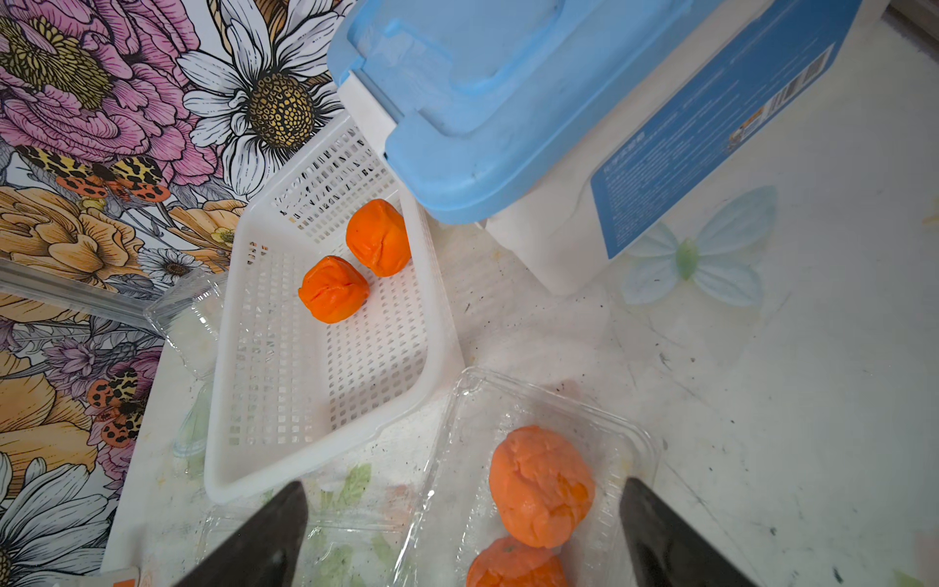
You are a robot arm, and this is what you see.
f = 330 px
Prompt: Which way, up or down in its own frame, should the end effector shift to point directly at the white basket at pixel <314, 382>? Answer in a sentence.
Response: The gripper should go down.

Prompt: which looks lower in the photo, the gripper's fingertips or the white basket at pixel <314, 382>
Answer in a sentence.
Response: In the photo, the gripper's fingertips appear lower than the white basket at pixel <314, 382>.

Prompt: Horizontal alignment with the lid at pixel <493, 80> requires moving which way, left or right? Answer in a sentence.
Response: That's right.

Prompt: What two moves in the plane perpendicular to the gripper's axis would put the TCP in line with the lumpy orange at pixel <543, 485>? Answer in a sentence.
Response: It's 4.7 centimetres right and 8.8 centimetres down in the gripper's frame.

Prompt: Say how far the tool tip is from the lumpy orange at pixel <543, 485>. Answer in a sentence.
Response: It's 12.0 centimetres.

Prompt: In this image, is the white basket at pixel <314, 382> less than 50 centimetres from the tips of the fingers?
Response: Yes.

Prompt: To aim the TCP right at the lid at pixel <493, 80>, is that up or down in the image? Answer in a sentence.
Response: Shift up.

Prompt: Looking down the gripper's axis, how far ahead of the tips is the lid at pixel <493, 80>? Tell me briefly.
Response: Roughly 10.8 centimetres.

